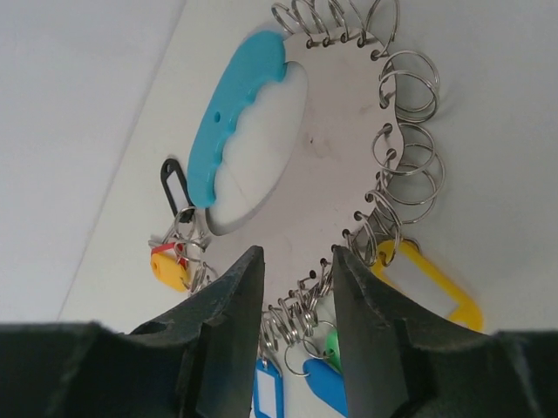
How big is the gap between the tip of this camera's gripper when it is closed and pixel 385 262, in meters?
0.04

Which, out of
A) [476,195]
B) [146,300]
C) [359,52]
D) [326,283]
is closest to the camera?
[476,195]

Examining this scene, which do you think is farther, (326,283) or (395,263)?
(326,283)

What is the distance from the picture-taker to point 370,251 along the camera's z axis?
15.4 centimetres

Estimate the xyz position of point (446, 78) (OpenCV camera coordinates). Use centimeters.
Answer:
(5.9, -4.6, 12.9)

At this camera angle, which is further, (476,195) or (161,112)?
(161,112)

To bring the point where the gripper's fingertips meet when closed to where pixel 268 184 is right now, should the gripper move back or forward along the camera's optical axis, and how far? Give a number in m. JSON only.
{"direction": "forward", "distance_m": 0.050}

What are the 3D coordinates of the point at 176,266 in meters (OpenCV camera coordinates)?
(-0.072, 0.041, 0.271)

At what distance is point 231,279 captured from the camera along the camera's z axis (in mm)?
109

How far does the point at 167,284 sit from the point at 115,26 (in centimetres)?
17.3

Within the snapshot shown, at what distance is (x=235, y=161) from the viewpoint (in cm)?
21.7

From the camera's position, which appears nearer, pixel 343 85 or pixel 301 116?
pixel 343 85

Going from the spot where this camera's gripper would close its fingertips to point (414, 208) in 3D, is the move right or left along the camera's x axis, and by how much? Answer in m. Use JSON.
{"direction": "right", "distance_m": 0.045}

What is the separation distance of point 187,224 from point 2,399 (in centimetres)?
23.1

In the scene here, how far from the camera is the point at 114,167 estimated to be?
32.4 cm

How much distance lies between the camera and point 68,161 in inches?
11.59

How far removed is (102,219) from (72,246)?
5.8 centimetres

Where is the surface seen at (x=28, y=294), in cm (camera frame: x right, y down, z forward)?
(-28.1, 9.7, 43.6)

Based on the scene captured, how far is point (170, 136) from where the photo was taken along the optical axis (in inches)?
10.41

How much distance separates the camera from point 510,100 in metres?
0.12

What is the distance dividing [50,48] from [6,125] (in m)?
0.06

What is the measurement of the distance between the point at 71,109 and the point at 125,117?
3.7 centimetres

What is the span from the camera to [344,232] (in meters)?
0.16

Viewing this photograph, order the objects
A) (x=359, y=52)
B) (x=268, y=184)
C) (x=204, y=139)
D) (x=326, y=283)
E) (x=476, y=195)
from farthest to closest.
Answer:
1. (x=204, y=139)
2. (x=268, y=184)
3. (x=326, y=283)
4. (x=359, y=52)
5. (x=476, y=195)

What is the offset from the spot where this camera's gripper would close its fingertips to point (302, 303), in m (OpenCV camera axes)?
(0.004, 0.029, 0.034)

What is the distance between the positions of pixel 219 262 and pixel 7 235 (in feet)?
0.71

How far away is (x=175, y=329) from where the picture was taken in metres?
0.07
